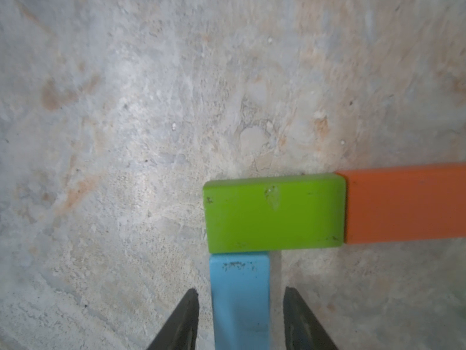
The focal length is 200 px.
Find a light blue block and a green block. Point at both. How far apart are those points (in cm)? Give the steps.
Light blue block: pixel (240, 271), depth ≈ 9.3 cm
Green block: pixel (273, 214), depth ≈ 8.6 cm
Offset across the image ≈ 3.0 cm
Depth offset = 9.3 - 8.6 = 0.7 cm
Straight-line distance = √(offset across the image² + depth offset²) = √(3.0² + 0.7²) = 3.1 cm
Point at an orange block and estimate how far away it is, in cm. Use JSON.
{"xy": [418, 205], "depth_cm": 8.4}
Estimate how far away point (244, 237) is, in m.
0.088
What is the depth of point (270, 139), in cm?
9.8
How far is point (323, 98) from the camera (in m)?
0.094
